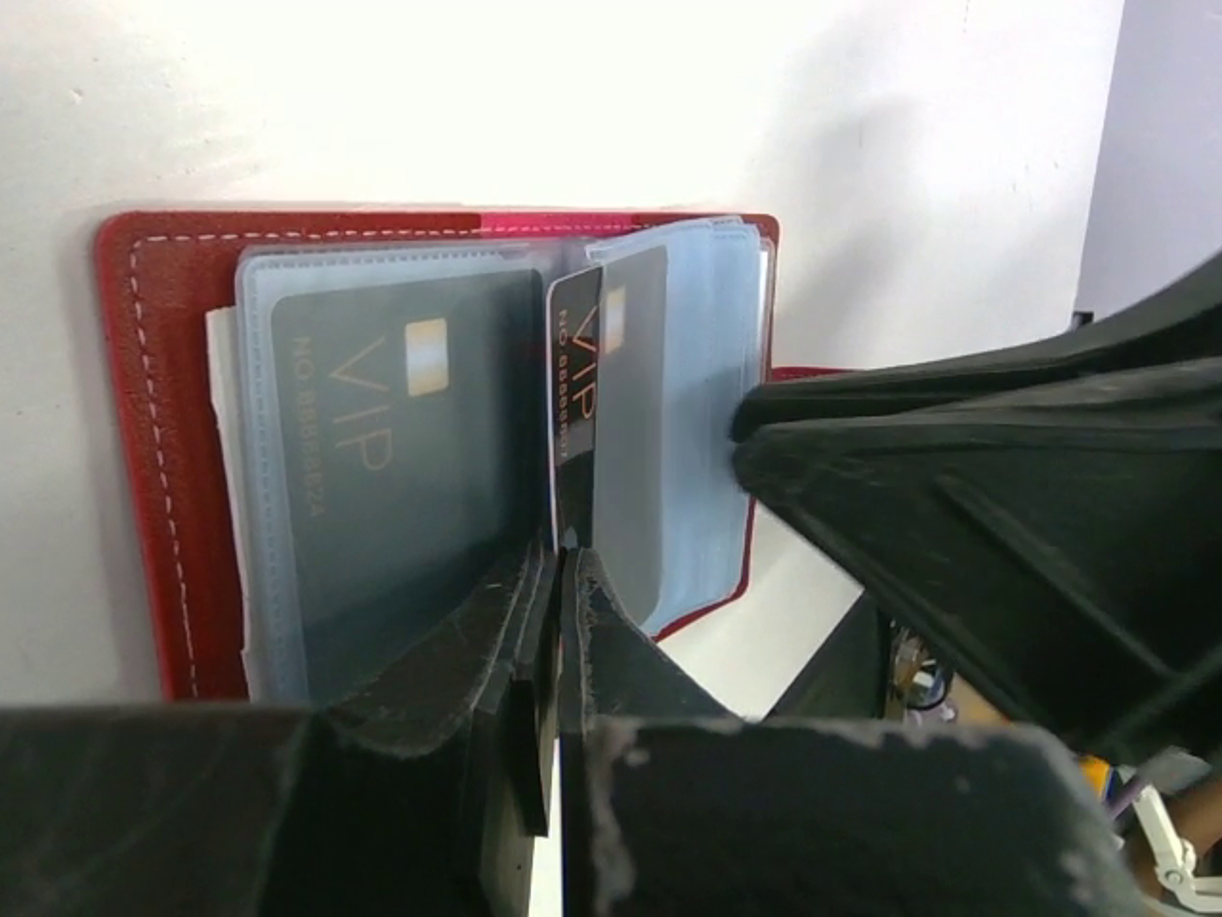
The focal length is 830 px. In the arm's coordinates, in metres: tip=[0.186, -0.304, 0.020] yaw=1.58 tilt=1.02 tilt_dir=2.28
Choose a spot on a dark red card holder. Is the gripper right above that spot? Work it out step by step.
Dark red card holder: at (167, 253)
Spot straight below the gripper: (489, 535)
Offset right in the image ≈ -0.055 m
Offset up in the image ≈ 0.057 m
Image right, in the arm's axes = (cos(yaw), sin(yaw)) = (cos(1.58), sin(1.58)) = (-0.009, 1.000)
Image up, in the arm's axes = (-sin(yaw), cos(yaw)) = (-1.000, -0.009)
Move = offset right × image right + offset up × image up = -0.055 × (-0.009, 1.000) + 0.057 × (-1.000, -0.009) = (-0.057, -0.056) m
Target = tip + move = (0.186, -0.304) + (-0.057, -0.056) = (0.129, -0.360) m
Length of the move = √((-0.057)² + (-0.056)²) = 0.080 m
Lined up (within 0.02 m)? 0.080 ≥ 0.02, so no
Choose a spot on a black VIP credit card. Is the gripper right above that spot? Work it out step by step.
Black VIP credit card: at (409, 358)
Spot straight below the gripper: (489, 535)
Offset right in the image ≈ -0.027 m
Offset up in the image ≈ 0.040 m
Image right, in the arm's axes = (cos(yaw), sin(yaw)) = (cos(1.58), sin(1.58)) = (-0.009, 1.000)
Image up, in the arm's axes = (-sin(yaw), cos(yaw)) = (-1.000, -0.009)
Move = offset right × image right + offset up × image up = -0.027 × (-0.009, 1.000) + 0.040 × (-1.000, -0.009) = (-0.040, -0.027) m
Target = tip + move = (0.186, -0.304) + (-0.040, -0.027) = (0.146, -0.331) m
Length of the move = √((-0.040)² + (-0.027)²) = 0.048 m
Lined up (within 0.02 m)? 0.048 ≥ 0.02, so no
